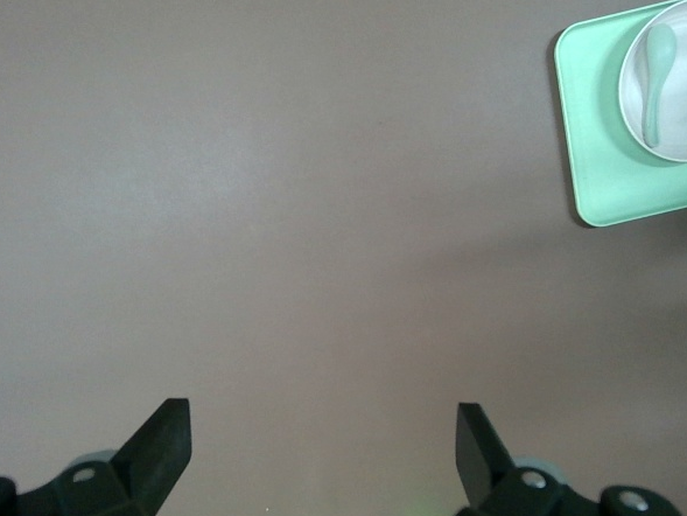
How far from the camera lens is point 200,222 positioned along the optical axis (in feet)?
2.020

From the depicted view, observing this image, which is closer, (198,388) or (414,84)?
(414,84)

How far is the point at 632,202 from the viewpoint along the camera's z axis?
606mm

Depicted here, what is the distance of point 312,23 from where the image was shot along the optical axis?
0.574m

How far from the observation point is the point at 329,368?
25.57 inches

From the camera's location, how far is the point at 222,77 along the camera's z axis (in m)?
0.585

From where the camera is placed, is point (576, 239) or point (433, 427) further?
point (433, 427)

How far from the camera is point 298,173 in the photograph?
0.605 metres

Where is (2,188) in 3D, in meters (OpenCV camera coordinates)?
(-0.455, -0.093, 0.608)

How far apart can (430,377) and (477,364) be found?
7.0cm

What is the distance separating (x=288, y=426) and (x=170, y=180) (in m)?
0.386

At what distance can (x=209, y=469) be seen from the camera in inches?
26.64

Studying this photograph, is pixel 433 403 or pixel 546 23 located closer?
pixel 546 23

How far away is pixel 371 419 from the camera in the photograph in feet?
2.173

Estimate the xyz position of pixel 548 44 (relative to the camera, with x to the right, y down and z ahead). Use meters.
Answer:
(0.267, -0.276, 0.577)

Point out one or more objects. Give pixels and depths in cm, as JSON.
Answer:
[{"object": "tray", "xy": [605, 171], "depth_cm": 60.0}]

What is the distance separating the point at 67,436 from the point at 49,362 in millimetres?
115

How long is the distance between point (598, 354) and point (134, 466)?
0.684 m
